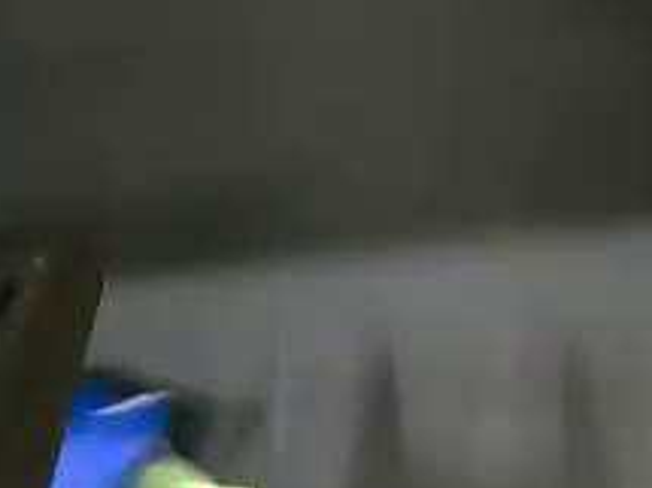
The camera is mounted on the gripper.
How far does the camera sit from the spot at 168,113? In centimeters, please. 47
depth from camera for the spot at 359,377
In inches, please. 15
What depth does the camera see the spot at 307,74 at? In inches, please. 18
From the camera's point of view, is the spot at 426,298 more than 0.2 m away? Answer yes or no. yes
